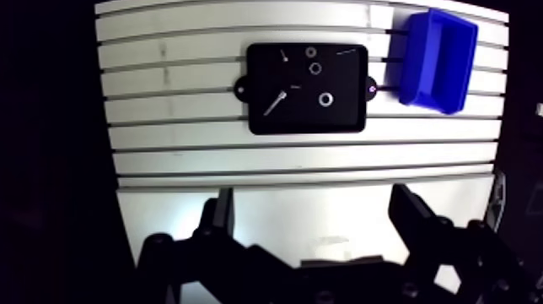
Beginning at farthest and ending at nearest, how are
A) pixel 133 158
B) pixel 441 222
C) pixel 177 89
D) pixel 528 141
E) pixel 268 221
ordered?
1. pixel 528 141
2. pixel 268 221
3. pixel 133 158
4. pixel 177 89
5. pixel 441 222

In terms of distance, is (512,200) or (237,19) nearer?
(237,19)

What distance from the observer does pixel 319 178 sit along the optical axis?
1.938 feet

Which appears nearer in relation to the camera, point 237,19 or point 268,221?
point 237,19

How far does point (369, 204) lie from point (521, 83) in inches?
63.14

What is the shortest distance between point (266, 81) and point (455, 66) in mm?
339

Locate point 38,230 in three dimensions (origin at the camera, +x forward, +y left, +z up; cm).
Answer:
(101.7, 92.6, -31.1)

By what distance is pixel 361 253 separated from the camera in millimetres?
637

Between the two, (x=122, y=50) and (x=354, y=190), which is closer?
(x=122, y=50)

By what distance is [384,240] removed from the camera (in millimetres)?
633

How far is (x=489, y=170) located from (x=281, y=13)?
0.55 m

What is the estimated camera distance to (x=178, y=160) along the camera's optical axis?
0.56 metres

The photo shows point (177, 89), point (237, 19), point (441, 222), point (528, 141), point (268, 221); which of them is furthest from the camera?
point (528, 141)

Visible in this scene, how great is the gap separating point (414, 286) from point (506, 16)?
68.6cm

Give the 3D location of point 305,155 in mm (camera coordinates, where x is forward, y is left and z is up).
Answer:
(573, -60, -7)

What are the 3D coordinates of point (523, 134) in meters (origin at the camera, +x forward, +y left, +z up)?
(1.551, -1.557, 0.112)

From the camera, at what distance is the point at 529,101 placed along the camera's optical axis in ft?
4.86

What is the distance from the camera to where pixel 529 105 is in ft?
4.89

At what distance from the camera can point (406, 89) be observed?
507 mm

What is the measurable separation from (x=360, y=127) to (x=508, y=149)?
5.415 ft

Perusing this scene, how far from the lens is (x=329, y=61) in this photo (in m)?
0.52

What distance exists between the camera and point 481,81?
0.54m

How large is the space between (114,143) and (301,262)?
0.44m
